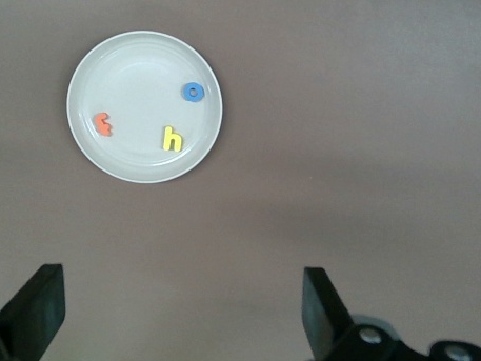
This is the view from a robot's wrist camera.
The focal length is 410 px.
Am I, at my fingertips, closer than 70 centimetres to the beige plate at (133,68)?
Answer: yes
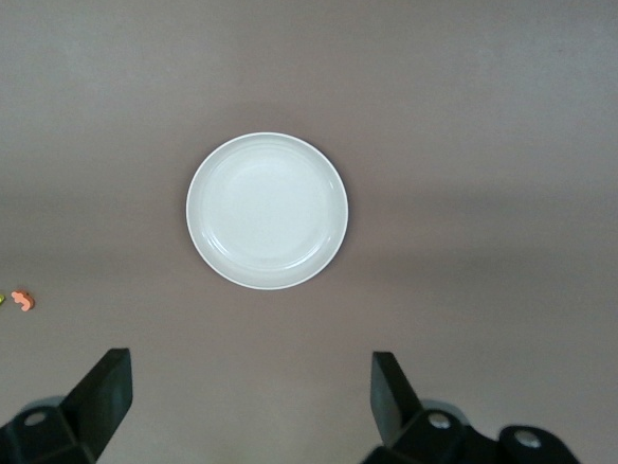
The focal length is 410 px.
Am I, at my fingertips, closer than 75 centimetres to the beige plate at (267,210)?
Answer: yes
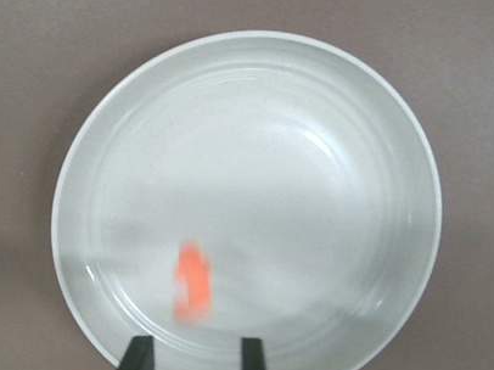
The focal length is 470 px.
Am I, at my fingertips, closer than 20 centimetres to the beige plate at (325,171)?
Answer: yes
